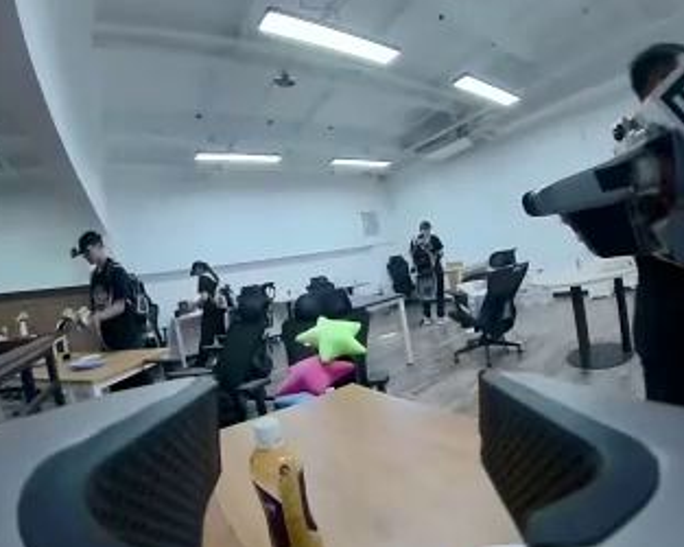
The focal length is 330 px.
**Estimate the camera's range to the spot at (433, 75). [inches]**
About 165.4 inches from the camera.

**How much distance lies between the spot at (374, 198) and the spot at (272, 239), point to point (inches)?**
Estimated: 98.3 inches.

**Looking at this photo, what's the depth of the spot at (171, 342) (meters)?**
The spot at (171, 342) sits about 5.112 meters away.

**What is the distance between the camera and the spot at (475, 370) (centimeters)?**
Depth: 297.2 centimeters.

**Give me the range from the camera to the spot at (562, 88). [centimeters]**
382.7 centimeters.

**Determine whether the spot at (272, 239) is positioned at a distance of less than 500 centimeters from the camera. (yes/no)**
no

